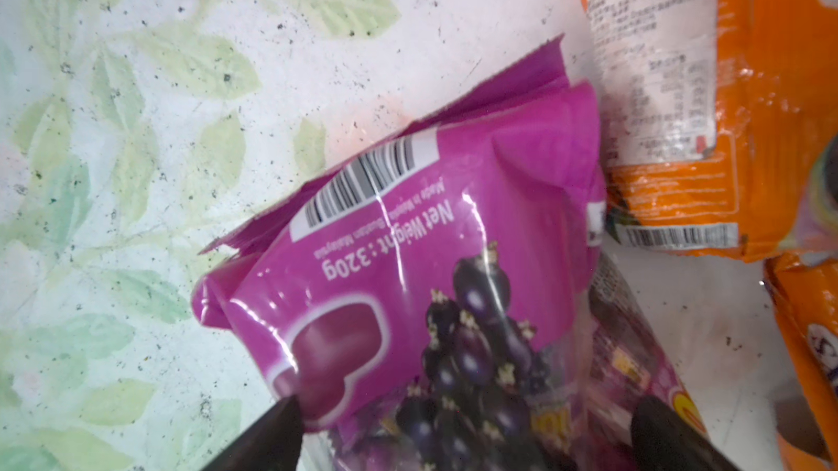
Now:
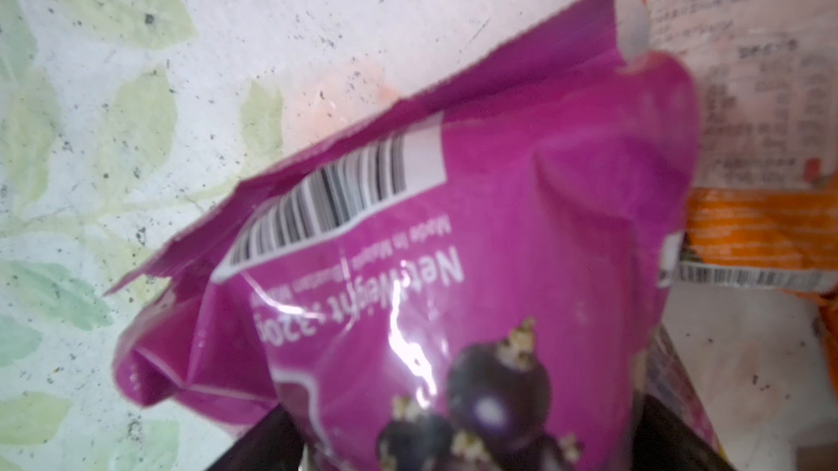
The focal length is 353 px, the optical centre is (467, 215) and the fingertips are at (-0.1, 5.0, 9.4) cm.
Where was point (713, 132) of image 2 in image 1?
[637, 122]
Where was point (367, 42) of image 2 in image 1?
[388, 83]
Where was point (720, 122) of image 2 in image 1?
[641, 115]
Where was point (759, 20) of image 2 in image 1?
[660, 43]
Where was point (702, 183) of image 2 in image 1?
[632, 161]
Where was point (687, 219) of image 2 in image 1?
[617, 189]
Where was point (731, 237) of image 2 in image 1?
[657, 202]
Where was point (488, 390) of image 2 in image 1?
[473, 286]
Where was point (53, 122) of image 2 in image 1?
[153, 159]
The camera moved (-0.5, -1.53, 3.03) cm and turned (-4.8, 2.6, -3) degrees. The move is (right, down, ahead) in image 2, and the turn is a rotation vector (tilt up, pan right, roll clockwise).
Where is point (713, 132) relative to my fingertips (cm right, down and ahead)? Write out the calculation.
Match in image 1: (637, 122)
Lens distortion: small
Corrected for the turn = (637, 122) rotated by (4.8, -2.6, 3) degrees = (627, 101)
Disparity in x = 627 - 713 = -86 px
Pixels from centre = 627 - 467 = 160 px
Depth = (focal length * move right - pixels from centre * move ahead) / disparity = (353 * (-0.5) - 160 * 3.03) / (-86) = (-176.5 - 484.8) / (-86) = -661.3 / (-86) = 7.7 cm
Right of the camera = (x - centre x) * depth / focal length = (713 - 467) * 7.7 / 353 = 5.4 cm
Down from the camera = (y - centre y) * depth / focal length = (132 - 215) * 7.7 / 353 = -1.8 cm
Offset = (right, down, depth) - fingertips = (5.4, -1.8, 7.7) - (-0.1, 5.0, 9.4) = (5.5, -6.8, -1.7) cm
Between the fingers? no
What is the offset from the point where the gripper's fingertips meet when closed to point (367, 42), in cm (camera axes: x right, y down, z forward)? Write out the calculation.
Match in image 1: (388, 83)
Lens distortion: small
Corrected for the turn = (388, 83) rotated by (4.8, -2.6, 3) degrees = (376, 42)
Disparity in x = 376 - 367 = 9 px, too small to triangulate
Depth: about 12.1 cm
Right of the camera: about -3.4 cm
Down from the camera: about -5.6 cm
Offset = (right, down, depth) - fingertips = (-3.4, -5.6, 12.1) - (-0.1, 5.0, 9.4) = (-3.3, -10.6, 2.7) cm
Between the fingers? no
